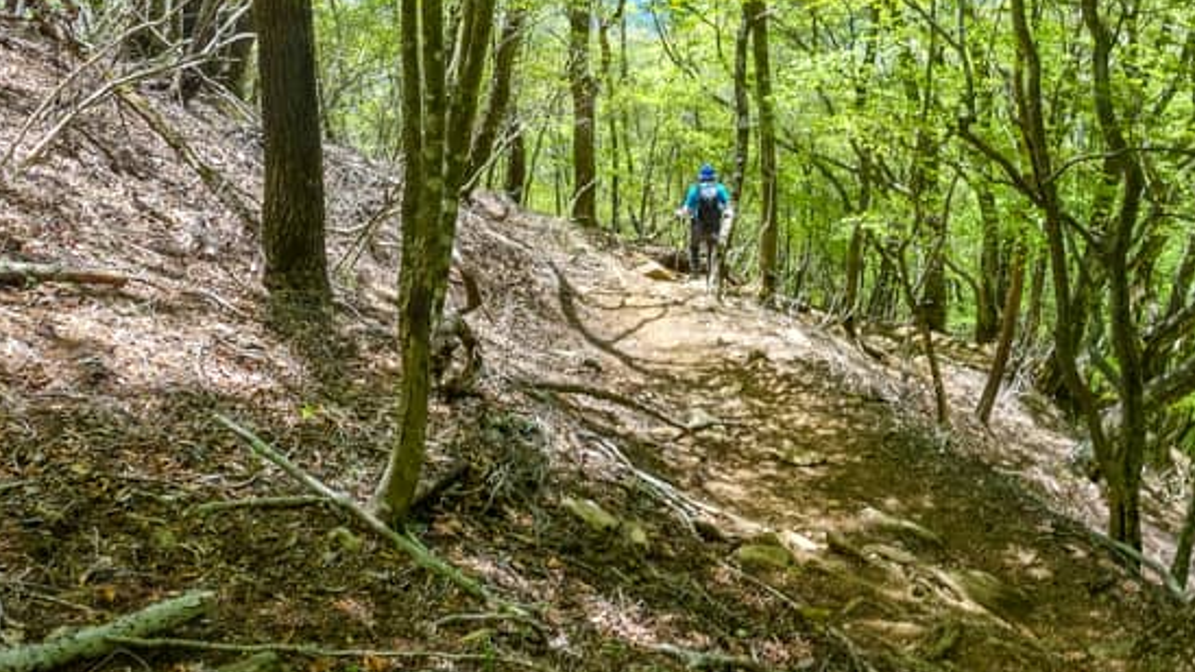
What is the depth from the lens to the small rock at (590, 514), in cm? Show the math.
Edges: (565, 496), (616, 529)
True span across the view ~ 28.9 cm
Apparent span = sqrt((616 - 565)**2 + (529 - 496)**2) = 61 px
Focal length ~ 900 px
Depth = focal length * true span / apparent span = 900 * 28.9 / 61 = 426.4 cm
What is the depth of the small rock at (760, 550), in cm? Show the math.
Edges: (733, 555), (793, 555)
True span across the view ~ 32.1 cm
Apparent span = 793 - 733 = 60 px
Depth = focal length * true span / apparent span = 900 * 32.1 / 60 = 481.5 cm
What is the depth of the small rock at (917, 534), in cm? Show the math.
Edges: (897, 520), (943, 540)
True span across the view ~ 32.8 cm
Apparent span = sqrt((943 - 897)**2 + (540 - 520)**2) = 50 px
Depth = focal length * true span / apparent span = 900 * 32.8 / 50 = 590.4 cm
